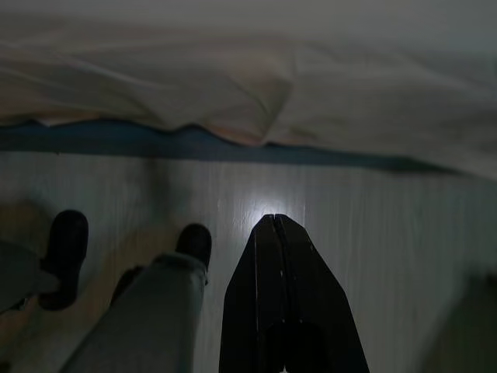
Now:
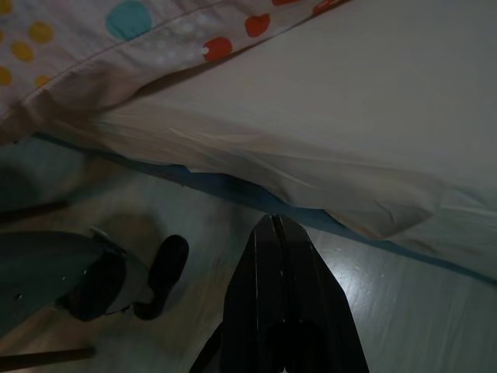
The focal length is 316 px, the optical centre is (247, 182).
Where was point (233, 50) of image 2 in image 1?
out of view
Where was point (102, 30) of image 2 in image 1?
out of view
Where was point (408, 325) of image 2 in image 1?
[319, 226]
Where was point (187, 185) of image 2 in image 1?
[62, 151]
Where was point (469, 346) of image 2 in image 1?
[369, 226]
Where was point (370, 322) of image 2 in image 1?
hidden
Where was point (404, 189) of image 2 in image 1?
[259, 62]
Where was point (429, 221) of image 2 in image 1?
[295, 96]
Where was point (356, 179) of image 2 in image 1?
[208, 64]
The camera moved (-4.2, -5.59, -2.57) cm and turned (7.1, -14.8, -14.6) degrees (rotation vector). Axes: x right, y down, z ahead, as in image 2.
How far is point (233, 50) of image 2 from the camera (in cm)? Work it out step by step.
Match in image 1: out of view, so can't triangulate
Depth by eye ≈ 27.2 cm
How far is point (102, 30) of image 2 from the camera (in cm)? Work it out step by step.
Match in image 1: out of view, so can't triangulate
Depth by eye ≈ 22.5 cm
